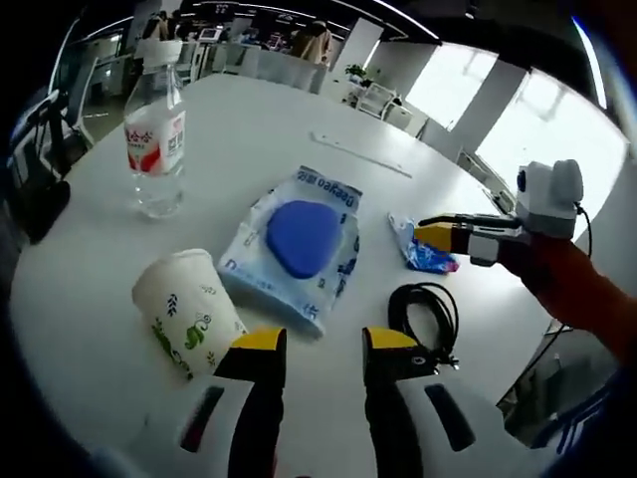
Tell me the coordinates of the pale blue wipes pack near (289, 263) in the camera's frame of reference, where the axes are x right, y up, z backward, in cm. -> (-3.3, -2.4, -19.2)
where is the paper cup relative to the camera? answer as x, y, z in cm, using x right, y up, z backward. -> (-7.5, -3.2, -8.9)
